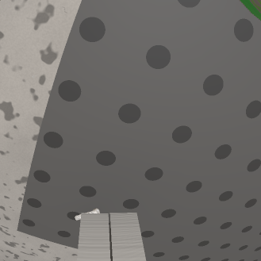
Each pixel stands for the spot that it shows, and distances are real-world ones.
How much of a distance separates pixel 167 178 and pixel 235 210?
6.3 centimetres

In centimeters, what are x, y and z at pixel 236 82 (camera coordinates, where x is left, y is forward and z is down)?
(-4.5, 8.7, -2.0)

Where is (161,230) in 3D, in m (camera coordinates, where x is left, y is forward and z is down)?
(-0.022, 0.142, 0.067)

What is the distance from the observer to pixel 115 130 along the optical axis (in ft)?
0.318

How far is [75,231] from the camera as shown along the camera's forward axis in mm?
140

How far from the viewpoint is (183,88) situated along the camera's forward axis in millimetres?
88

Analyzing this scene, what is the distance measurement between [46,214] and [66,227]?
17 millimetres

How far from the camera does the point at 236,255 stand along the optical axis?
181 millimetres

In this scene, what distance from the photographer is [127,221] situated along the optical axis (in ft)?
0.313

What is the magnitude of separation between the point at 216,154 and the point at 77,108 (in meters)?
0.070

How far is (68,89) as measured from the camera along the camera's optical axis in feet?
0.280

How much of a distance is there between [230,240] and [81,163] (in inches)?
5.54

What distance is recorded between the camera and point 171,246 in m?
0.156

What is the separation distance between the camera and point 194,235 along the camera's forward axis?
0.150 m
